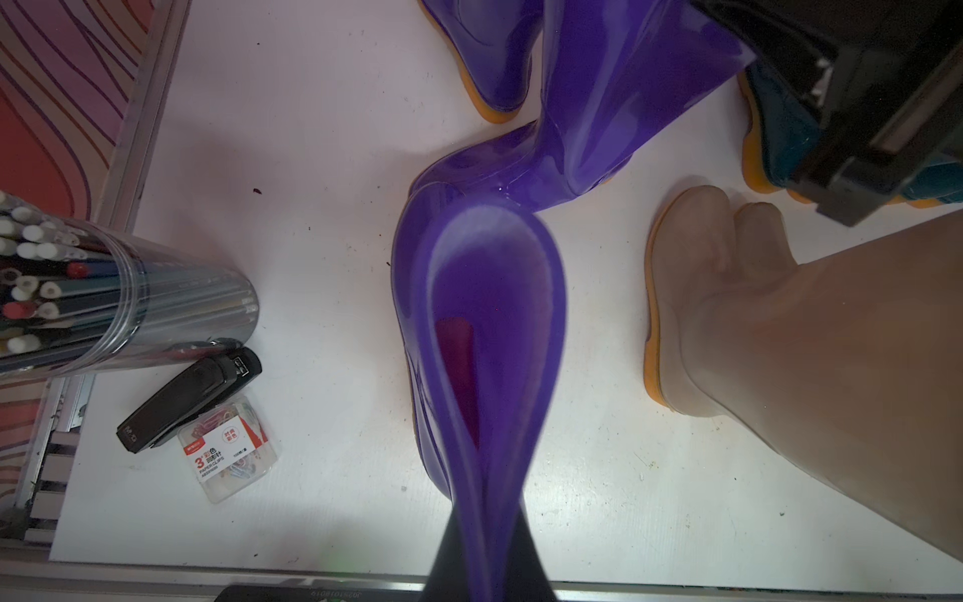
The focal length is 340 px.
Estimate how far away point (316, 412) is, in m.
0.328
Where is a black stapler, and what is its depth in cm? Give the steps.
Location: (193, 396)
Opposite edges: (174, 378), (199, 413)
Apparent size = √((199 - 174)² + (413 - 378)²) = 43 px
Real size ≈ 3.4 cm
Distance = focal length · real size / apparent size = 340 · 3.4 / 43 = 26.9 cm
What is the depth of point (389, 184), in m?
0.364
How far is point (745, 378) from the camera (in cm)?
25.3
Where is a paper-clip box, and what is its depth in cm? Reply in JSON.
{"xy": [228, 448], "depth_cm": 29.2}
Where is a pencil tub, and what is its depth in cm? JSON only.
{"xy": [105, 302], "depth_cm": 17.4}
